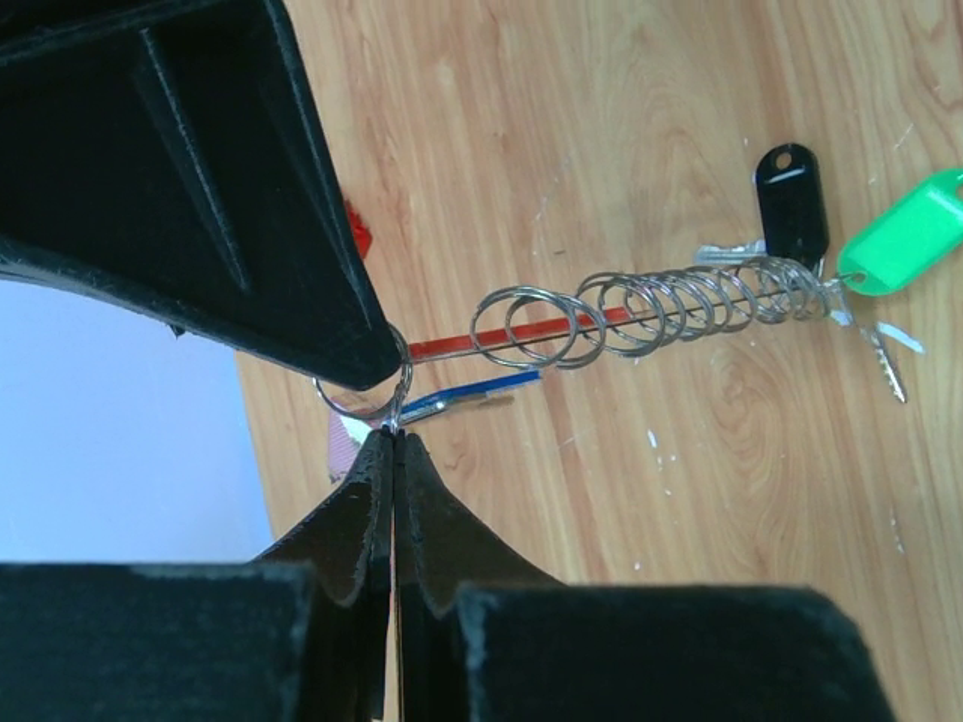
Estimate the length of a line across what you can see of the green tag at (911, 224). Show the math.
Real span ≈ 2.2 cm
Edges: (896, 203), (939, 260)
Span in pixels = sqrt((939 - 896)^2 + (260 - 203)^2) = 71 px
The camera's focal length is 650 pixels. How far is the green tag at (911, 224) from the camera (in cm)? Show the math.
Distance from the camera = focal length * real span / span in pixels = 650 * 2.2 / 71 = 20.1 cm
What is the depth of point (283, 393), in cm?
63.3
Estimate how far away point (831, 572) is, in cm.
25.9
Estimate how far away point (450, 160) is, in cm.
39.6
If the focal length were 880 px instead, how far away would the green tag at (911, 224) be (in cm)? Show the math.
Distance from the camera = focal length * real span / span in pixels = 880 * 2.2 / 71 = 27.3 cm
